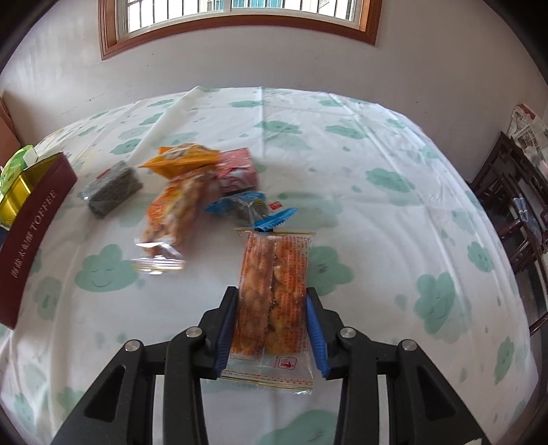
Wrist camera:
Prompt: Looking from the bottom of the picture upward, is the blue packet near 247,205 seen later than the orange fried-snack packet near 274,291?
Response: yes

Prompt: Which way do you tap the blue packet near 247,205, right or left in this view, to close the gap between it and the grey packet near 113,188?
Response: left

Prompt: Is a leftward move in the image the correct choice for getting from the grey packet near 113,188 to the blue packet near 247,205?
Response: no

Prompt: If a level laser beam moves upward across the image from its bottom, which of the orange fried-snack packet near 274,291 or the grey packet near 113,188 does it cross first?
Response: the orange fried-snack packet

